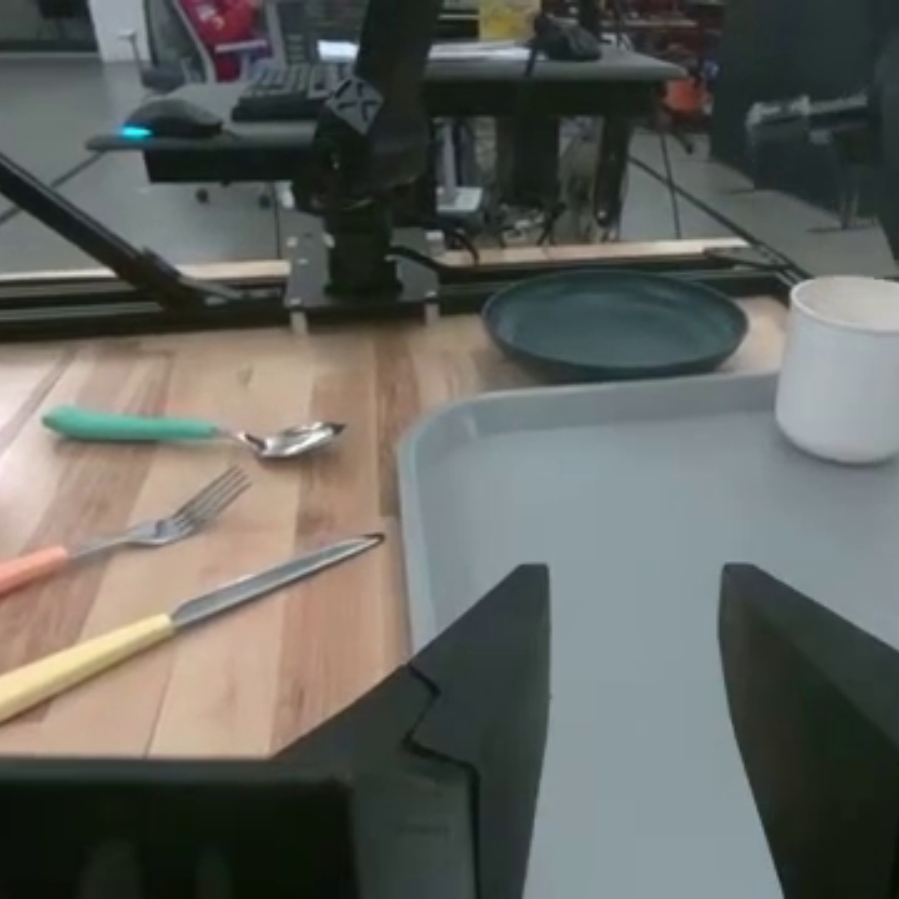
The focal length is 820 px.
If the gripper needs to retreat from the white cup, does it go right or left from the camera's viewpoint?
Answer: left
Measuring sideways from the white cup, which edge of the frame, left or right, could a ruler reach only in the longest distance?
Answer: left
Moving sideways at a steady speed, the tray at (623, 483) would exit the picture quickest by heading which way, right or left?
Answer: right
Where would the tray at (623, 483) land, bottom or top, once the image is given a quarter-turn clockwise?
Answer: bottom
